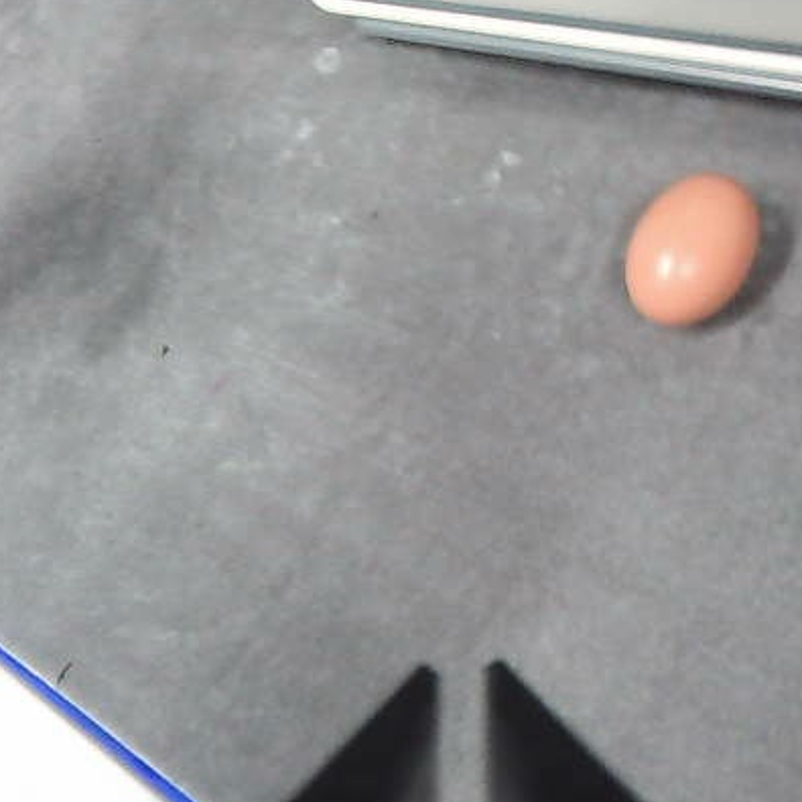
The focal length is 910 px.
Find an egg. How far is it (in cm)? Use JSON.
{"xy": [691, 250], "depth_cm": 32.2}
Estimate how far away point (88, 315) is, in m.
0.483
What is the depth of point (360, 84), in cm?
48.0
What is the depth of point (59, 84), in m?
0.589
